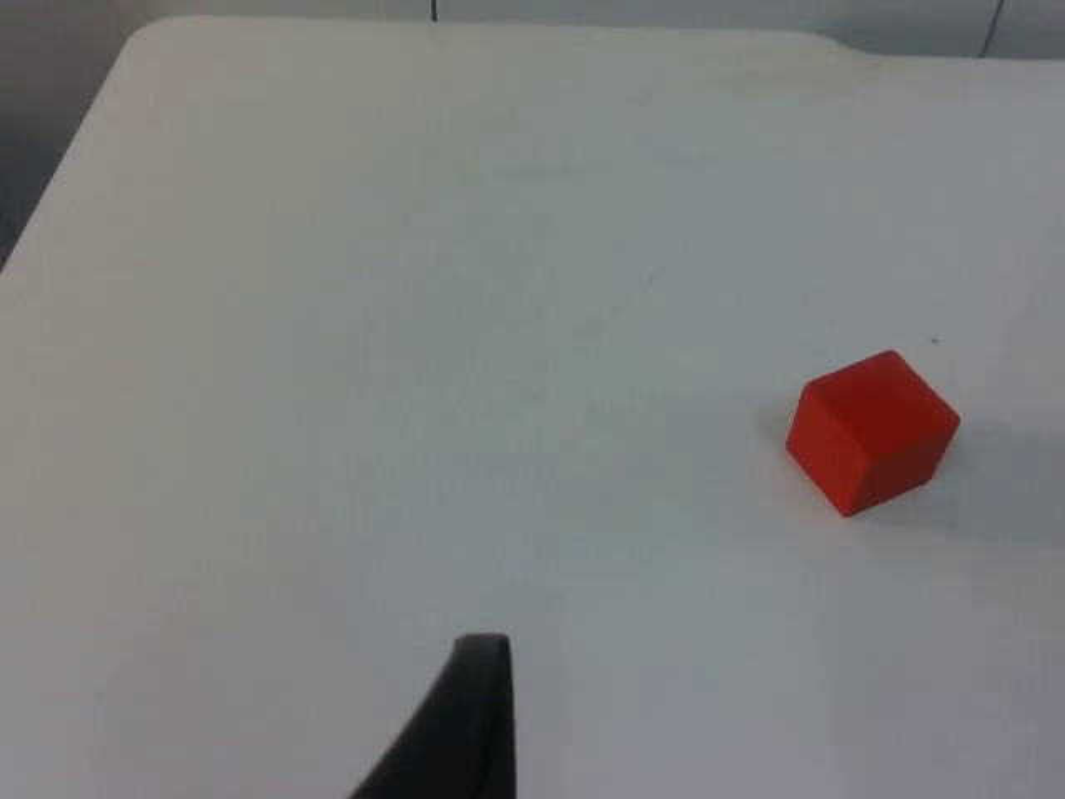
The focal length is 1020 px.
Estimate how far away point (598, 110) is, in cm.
68.6
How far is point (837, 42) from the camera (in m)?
0.742
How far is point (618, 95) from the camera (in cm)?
69.8
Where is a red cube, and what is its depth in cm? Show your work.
Location: (871, 430)
Endpoints: (816, 483), (920, 378)
Span in the image = sqrt((920 - 816)^2 + (483 - 378)^2) = 148 px
True span ≈ 6.6 cm
Depth = focal length * true span / span in the image = 1020 * 6.6 / 148 = 45.5 cm
